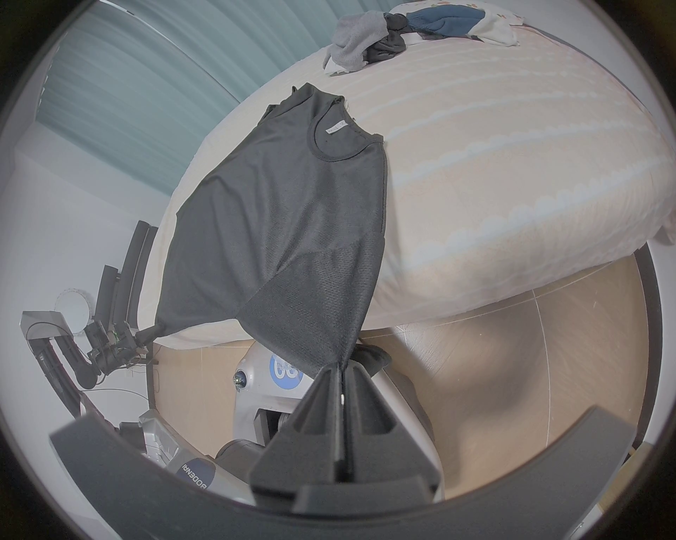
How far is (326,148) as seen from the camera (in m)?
0.212

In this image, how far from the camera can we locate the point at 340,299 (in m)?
0.129

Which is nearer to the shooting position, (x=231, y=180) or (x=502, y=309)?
(x=231, y=180)

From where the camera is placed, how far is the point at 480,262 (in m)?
0.127

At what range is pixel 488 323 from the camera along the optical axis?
1.285ft

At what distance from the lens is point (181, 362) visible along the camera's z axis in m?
1.068

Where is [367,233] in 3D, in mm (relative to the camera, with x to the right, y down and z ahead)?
(24, -30, 143)

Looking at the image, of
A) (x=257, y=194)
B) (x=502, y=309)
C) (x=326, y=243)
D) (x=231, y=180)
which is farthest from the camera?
(x=502, y=309)

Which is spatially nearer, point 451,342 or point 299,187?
point 299,187

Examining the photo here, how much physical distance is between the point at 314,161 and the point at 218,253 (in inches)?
7.76

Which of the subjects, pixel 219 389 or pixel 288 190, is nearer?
pixel 288 190

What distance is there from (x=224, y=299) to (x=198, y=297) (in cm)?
8.5

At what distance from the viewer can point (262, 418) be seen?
1.179ft

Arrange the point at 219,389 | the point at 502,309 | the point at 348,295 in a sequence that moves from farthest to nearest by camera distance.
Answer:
1. the point at 219,389
2. the point at 502,309
3. the point at 348,295

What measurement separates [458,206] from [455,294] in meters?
0.084

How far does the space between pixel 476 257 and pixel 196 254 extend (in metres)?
0.413

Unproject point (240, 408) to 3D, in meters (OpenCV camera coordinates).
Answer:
(-0.258, 0.368, 0.376)

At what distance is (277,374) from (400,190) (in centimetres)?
39.5

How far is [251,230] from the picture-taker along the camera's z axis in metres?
0.224

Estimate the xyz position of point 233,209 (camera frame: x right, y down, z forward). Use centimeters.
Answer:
(-17.0, -10.0, 26.4)

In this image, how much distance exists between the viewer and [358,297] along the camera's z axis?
12.0cm

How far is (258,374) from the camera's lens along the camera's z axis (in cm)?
36.3

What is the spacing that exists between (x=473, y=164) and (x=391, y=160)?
81 millimetres
